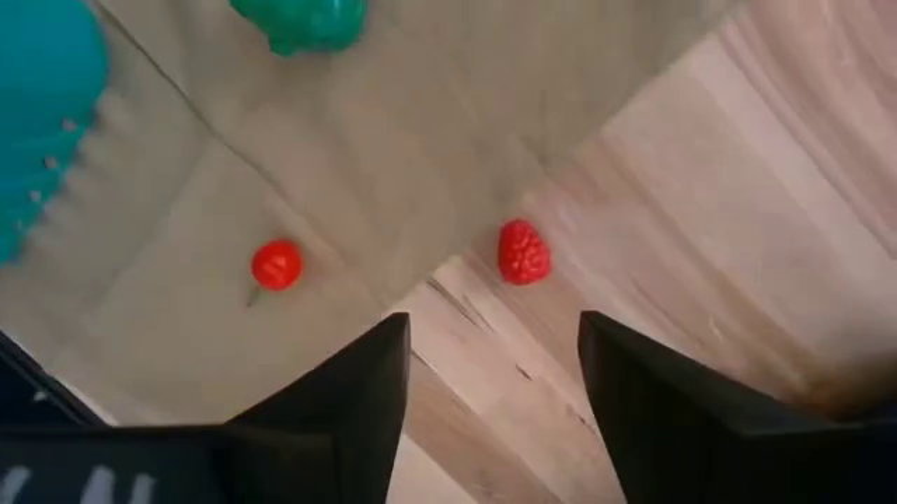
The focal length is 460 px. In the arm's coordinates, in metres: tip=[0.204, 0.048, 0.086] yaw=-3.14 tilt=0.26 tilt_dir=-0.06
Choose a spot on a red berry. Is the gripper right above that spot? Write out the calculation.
Red berry: pixel (524, 254)
Going straight down, the gripper lands at: (540, 218)
Offset right in the picture ~ -0.004 m
Offset up in the picture ~ -0.011 m
Picture right, in the arm's axes = (cos(yaw), sin(yaw)) = (cos(-3.14), sin(-3.14)) = (-1.000, -0.002)
Picture up, in the arm's axes = (-sin(yaw), cos(yaw)) = (0.002, -1.000)
Move = offset right * picture right + offset up * picture up = -0.004 * (-1.000, -0.002) + (-0.011) * (0.002, -1.000) = (0.004, 0.011) m
New position = tip + move = (0.204, 0.048) + (0.004, 0.011) = (0.208, 0.059) m
Distance to move = sqrt(0.004**2 + 0.011**2) = 0.012 m
Lined up (within 0.02 m)? 0.012 < 0.02, so yes
